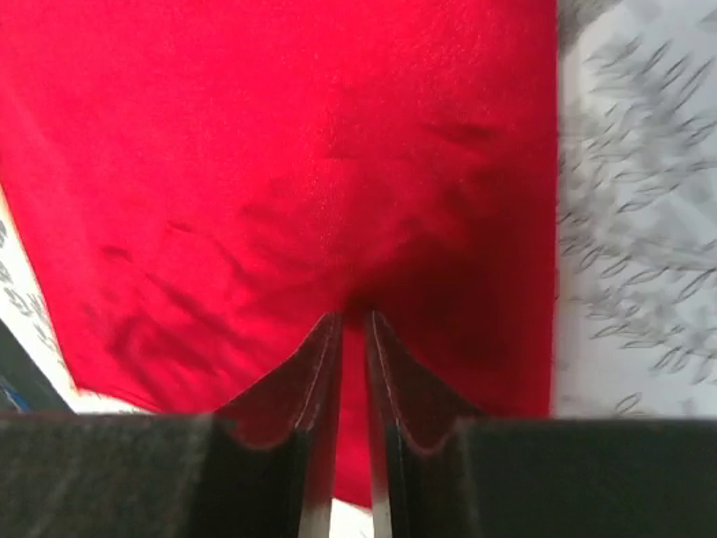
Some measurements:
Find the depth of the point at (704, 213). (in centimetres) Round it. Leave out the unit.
10
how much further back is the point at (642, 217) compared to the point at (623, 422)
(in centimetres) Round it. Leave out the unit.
7
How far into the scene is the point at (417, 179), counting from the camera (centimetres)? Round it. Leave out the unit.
12
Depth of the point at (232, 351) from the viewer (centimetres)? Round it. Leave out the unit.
19
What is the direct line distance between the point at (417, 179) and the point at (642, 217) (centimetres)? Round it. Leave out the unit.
5
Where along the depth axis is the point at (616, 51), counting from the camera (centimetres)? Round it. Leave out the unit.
9
